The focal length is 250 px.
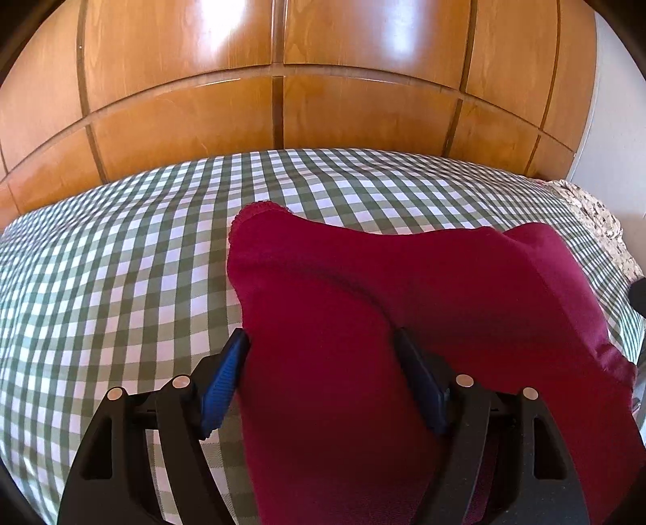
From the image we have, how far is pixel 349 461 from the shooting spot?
2.85 inches

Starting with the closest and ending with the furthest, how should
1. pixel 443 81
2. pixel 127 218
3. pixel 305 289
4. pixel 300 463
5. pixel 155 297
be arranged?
pixel 300 463 < pixel 305 289 < pixel 155 297 < pixel 127 218 < pixel 443 81

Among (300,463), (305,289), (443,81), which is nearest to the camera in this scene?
(300,463)

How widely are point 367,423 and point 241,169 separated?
341 millimetres

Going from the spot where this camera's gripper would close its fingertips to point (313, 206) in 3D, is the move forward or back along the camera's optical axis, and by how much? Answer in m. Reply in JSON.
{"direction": "forward", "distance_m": 0.110}

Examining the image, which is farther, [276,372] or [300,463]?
[276,372]

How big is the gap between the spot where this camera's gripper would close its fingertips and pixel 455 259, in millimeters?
89

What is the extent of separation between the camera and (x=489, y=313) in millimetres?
114

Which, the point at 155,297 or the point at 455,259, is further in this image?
the point at 155,297

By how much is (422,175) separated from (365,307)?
269 mm

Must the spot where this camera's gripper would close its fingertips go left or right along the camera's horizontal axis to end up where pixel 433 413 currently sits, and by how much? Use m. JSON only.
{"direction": "right", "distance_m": 0.037}

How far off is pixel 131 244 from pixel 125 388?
0.488 ft

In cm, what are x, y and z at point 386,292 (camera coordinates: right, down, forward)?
(3.3, 1.2, 12.9)

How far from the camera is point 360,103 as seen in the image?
0.40 meters

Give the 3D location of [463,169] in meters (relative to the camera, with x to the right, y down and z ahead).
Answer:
(0.267, -0.190, 0.404)

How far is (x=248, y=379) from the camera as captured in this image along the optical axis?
0.315 ft

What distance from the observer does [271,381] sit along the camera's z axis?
94 millimetres

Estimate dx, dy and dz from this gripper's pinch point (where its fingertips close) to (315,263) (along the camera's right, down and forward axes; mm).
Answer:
(-5, -38, 6)

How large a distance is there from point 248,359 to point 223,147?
1.427ft

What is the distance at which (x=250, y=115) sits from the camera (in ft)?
1.24

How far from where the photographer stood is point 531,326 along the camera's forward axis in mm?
105

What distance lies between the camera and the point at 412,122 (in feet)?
1.46

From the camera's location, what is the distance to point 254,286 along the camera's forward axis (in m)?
0.13

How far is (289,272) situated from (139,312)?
12.9 cm

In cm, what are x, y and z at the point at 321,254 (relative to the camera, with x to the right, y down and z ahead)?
(-0.1, -0.8, 13.8)

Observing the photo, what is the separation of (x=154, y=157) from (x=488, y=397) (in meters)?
0.56

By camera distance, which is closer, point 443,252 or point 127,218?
point 443,252
